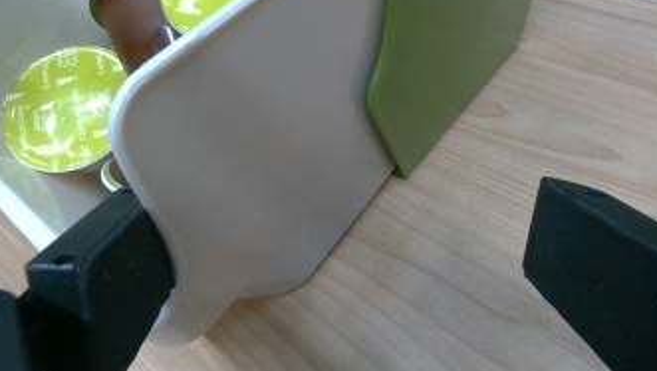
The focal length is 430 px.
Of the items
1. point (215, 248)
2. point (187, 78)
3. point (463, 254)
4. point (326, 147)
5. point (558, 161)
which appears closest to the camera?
point (187, 78)

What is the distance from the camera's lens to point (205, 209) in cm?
8.5

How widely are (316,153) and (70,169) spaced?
0.092m

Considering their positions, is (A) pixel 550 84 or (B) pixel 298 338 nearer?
(B) pixel 298 338

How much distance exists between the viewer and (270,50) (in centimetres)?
7.7

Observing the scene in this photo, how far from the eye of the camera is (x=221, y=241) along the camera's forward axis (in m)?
0.095

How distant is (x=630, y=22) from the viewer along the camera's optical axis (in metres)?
0.251

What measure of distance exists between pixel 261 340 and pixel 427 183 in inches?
3.72

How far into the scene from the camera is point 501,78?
9.02 inches

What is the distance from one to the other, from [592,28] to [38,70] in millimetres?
280

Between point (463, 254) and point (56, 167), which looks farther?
point (463, 254)

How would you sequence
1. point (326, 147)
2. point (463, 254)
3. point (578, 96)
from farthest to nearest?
point (578, 96), point (463, 254), point (326, 147)

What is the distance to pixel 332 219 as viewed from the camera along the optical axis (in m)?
0.157

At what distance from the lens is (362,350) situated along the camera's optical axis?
0.148 metres

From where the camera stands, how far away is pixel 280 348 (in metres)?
0.149

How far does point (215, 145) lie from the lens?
0.079 m

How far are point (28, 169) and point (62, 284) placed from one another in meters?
0.126

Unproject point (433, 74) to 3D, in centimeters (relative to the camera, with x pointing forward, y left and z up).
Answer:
(15.8, -3.8, 4.0)

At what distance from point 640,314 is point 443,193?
118 millimetres

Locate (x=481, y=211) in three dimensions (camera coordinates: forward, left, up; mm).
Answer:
(179, -62, -10)

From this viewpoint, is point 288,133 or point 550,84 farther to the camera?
point 550,84

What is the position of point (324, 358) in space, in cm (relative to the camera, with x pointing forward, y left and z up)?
(14.6, 0.1, -5.8)
